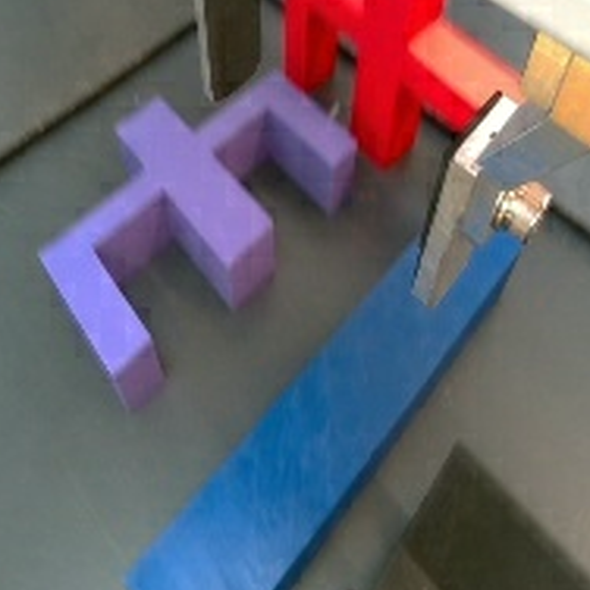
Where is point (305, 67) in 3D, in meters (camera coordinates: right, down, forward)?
(0.007, -0.113, 0.319)

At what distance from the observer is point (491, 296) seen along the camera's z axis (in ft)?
0.774

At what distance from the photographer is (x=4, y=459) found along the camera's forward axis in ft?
0.729

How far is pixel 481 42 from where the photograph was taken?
310 mm

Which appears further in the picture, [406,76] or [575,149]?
[406,76]

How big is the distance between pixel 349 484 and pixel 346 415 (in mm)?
20

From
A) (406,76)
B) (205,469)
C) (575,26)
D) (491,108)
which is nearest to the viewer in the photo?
(575,26)

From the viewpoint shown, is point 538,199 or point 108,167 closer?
point 538,199

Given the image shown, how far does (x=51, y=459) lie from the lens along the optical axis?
22.3 cm

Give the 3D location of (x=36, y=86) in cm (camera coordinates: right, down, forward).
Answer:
(-16.2, -9.8, 30.0)

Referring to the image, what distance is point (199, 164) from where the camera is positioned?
0.856ft

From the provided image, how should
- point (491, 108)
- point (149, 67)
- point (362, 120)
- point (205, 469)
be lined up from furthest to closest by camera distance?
point (149, 67)
point (362, 120)
point (205, 469)
point (491, 108)

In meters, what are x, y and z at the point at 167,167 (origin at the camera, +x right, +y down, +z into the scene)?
(-0.068, -0.051, 0.260)

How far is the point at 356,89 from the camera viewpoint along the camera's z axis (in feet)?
0.946

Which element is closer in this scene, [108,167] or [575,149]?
[575,149]

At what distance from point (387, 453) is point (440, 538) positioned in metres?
0.035

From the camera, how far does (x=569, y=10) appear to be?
61mm

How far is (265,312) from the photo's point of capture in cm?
25.8

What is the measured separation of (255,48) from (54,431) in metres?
0.164

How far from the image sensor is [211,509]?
0.586 ft

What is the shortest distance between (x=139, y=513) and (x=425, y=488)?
0.125 m

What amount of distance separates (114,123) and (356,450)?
23.0cm

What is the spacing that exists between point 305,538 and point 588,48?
147 mm
